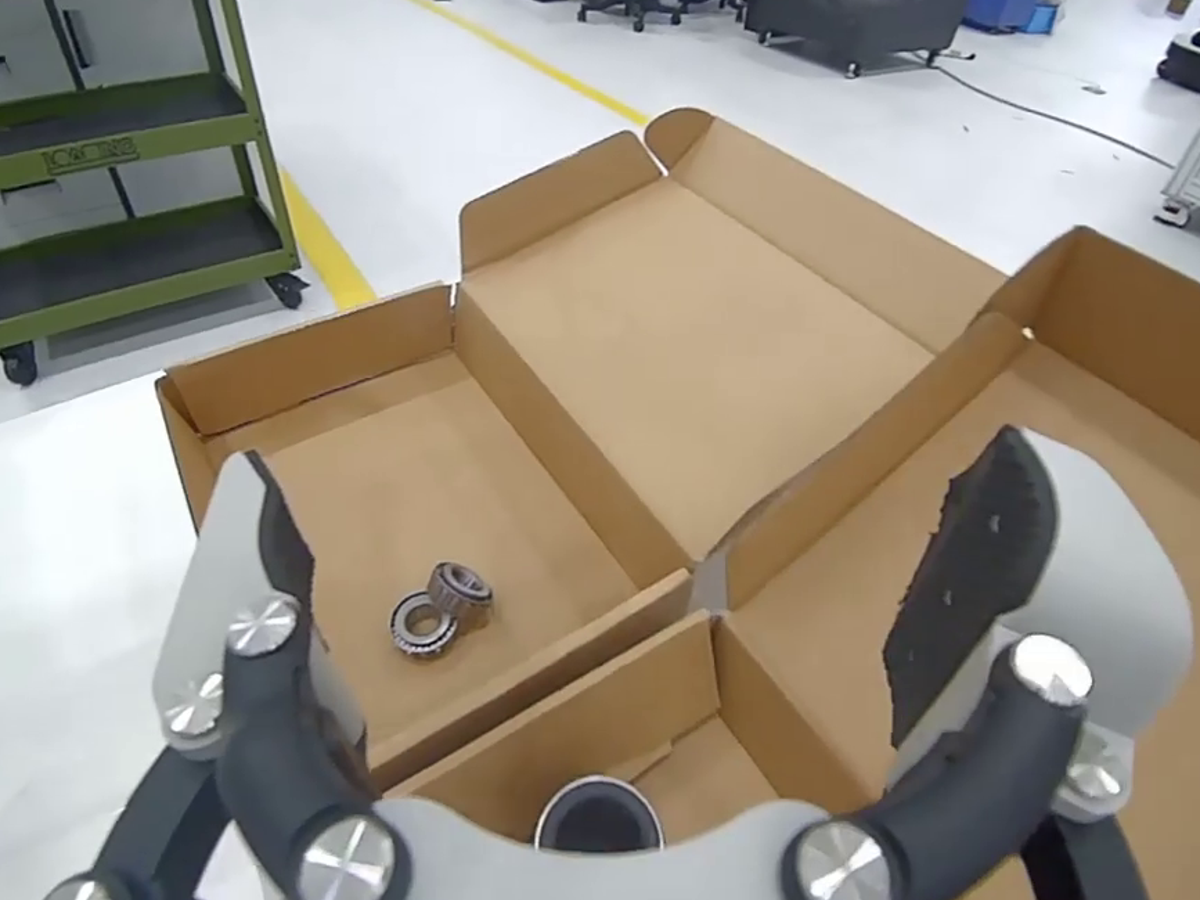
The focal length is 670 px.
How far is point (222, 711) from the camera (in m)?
0.076
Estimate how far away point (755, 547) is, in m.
0.299
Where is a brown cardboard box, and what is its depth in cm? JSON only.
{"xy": [676, 320], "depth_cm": 46.4}
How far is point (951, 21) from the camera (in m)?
3.253
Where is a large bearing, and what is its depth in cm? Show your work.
Pixel: (460, 594)
Endpoints: (434, 567), (487, 618)
Size in pixels = sqrt((487 - 434)^2 + (618 - 567)^2) = 74 px
Physical size ≈ 4.2 cm
Depth = focal length * physical size / size in pixels = 670 * 4.2 / 74 = 38.0 cm
